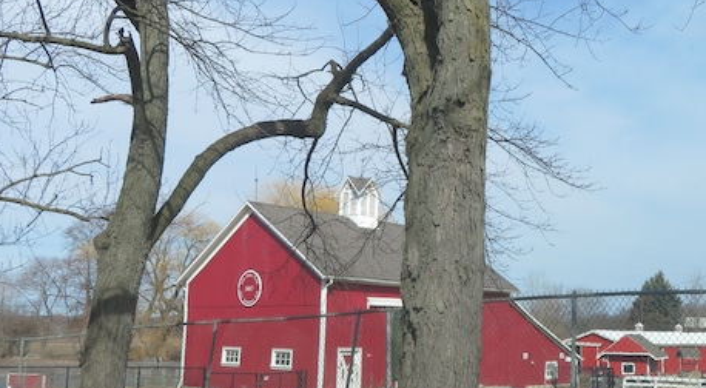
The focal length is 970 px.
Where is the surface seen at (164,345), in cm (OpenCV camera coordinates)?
(-1002, 805, 5166)

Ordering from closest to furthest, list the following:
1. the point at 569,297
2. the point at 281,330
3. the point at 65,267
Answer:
1. the point at 569,297
2. the point at 281,330
3. the point at 65,267

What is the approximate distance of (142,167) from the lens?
1001cm

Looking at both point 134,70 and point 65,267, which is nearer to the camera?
point 134,70

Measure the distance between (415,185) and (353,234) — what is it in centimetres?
2784

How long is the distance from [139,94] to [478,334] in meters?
6.12

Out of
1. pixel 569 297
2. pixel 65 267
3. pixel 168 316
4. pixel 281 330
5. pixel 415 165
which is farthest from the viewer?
pixel 168 316

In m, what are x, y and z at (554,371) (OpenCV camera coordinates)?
(3.18, 2.81, 15.33)

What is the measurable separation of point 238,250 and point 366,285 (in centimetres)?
546

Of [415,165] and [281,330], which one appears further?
[281,330]

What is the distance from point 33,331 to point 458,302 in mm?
55440

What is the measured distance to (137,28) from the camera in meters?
10.2

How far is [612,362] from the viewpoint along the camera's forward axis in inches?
830

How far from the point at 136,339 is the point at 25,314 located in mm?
7147

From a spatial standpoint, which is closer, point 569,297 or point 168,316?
point 569,297

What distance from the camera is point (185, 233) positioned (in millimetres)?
59842

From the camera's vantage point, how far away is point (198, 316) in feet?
116

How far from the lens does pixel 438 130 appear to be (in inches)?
198

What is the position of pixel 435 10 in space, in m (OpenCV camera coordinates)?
(0.47, -1.05, 5.49)

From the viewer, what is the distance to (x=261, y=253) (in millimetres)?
33165

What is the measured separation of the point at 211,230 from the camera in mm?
66247

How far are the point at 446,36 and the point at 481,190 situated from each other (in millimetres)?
859

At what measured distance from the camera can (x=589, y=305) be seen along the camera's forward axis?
1010cm
